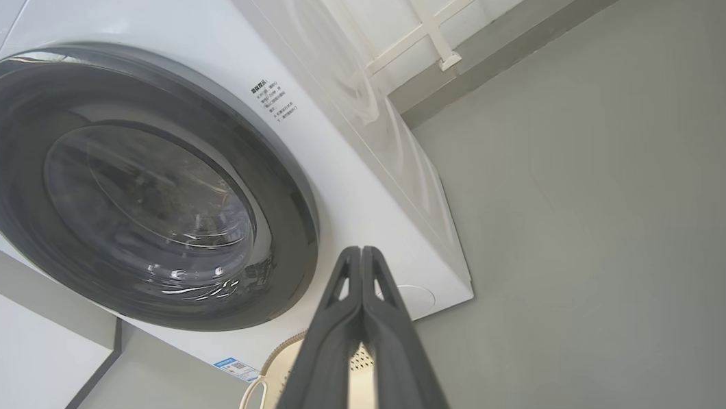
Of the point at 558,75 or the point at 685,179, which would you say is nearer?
the point at 685,179

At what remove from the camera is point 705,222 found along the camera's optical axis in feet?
1.529

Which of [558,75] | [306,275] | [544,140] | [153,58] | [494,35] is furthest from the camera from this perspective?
[494,35]

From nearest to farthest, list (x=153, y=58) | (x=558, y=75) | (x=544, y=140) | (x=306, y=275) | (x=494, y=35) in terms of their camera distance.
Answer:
1. (x=153, y=58)
2. (x=306, y=275)
3. (x=544, y=140)
4. (x=558, y=75)
5. (x=494, y=35)

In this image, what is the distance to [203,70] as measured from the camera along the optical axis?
361mm

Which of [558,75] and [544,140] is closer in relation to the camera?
[544,140]

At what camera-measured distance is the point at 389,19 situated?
3.986 feet

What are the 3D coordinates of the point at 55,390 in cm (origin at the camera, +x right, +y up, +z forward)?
(-154.1, -92.8, 150.1)

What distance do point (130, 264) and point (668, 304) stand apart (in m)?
0.808

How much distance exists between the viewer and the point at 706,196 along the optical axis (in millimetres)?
490

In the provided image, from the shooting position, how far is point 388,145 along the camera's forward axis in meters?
0.585

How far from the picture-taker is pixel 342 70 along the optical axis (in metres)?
0.559

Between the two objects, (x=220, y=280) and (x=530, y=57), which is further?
(x=530, y=57)

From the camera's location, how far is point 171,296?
0.560 m

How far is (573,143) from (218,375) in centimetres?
109.9

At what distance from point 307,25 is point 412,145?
1.211 ft

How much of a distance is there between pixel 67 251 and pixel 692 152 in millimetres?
1022

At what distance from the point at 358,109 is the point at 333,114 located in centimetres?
11.6

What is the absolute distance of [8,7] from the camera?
0.328m

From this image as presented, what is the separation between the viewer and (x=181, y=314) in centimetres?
56.8

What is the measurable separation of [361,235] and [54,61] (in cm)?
39.2

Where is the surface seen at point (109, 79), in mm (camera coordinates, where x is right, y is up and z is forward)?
(-254, 125, 329)

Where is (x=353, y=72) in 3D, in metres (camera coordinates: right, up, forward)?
(-0.018, 0.239, 0.627)
